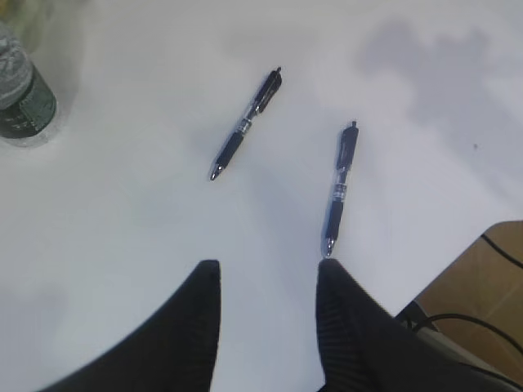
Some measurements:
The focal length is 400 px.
Operator: I need the distance from the fingertips to the bottle @ (28, 101). Roughly is fine.
Robot: 28 cm
Operator: Work out where to send the fingers, relative to themselves, to reach the black pen @ (273, 82). Roughly is fine.
Robot: right 1 cm, up 2 cm, forward 33 cm
